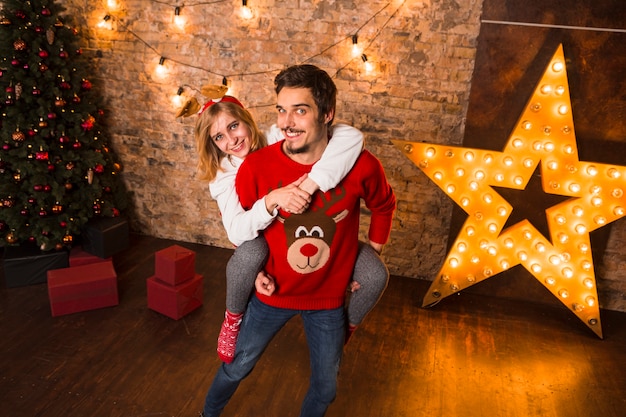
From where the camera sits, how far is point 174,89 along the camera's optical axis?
14.0ft

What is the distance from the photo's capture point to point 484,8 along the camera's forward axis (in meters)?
3.54

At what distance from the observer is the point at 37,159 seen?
3816mm

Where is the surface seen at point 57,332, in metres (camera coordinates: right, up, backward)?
(-1.66, -0.81, -3.25)

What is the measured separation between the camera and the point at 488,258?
141 inches

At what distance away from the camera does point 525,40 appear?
3523 mm

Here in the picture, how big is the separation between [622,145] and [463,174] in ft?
4.04

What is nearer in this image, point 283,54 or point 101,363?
point 101,363

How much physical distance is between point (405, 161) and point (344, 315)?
206 cm

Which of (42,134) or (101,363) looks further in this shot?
(42,134)

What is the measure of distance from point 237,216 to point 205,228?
2.76m

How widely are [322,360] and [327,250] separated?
1.68ft

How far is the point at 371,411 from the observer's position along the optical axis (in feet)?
9.04

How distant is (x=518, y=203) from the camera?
384 centimetres

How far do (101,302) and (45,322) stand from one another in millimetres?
365

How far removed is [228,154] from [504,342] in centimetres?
241

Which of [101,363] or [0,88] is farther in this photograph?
[0,88]

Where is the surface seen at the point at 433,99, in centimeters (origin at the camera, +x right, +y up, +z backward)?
(93, 84, -383)

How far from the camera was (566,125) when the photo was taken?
3.22 m

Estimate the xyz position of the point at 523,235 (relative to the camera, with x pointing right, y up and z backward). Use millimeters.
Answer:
(1477, -189, -3502)

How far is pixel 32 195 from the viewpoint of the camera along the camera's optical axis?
12.7 ft
